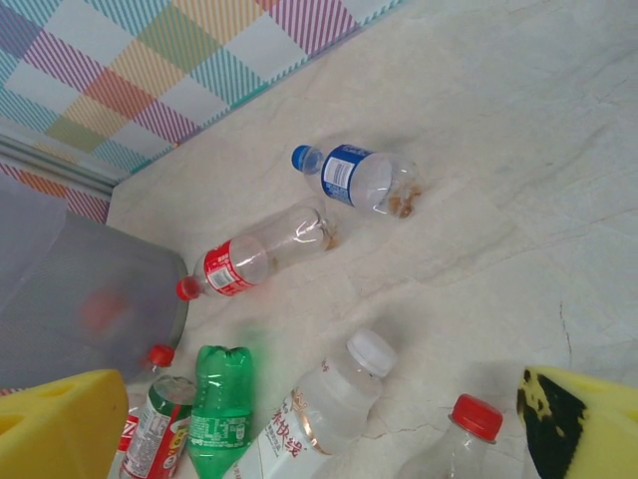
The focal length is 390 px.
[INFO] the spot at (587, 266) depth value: 27.3 cm
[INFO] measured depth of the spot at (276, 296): 45.6 cm
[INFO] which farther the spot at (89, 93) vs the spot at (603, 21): the spot at (89, 93)
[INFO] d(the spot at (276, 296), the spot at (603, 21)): 39.6 cm
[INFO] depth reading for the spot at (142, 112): 69.7 cm
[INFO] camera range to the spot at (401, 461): 31.3 cm
